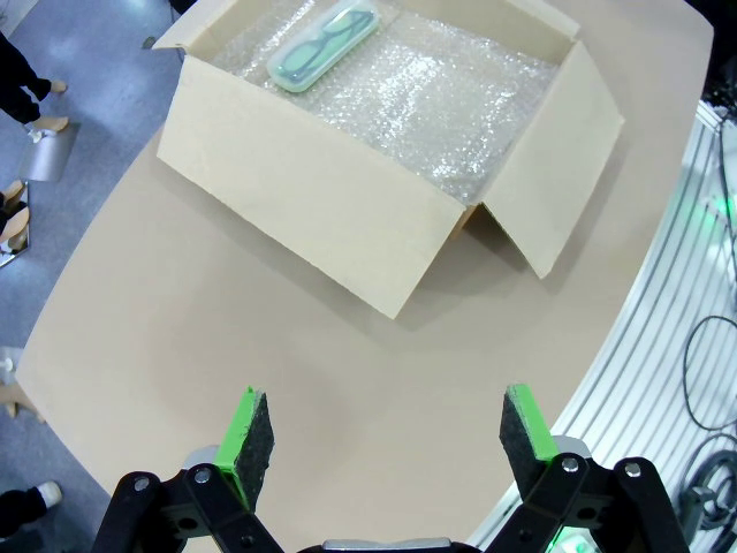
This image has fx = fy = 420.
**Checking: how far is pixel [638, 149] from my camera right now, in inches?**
17.7in

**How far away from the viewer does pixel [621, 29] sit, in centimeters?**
48.0cm

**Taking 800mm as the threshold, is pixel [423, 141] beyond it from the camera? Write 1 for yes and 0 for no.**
0

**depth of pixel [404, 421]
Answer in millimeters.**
415mm

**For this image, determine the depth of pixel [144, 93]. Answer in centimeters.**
152.8cm

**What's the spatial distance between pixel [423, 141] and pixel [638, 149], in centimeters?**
29.6cm

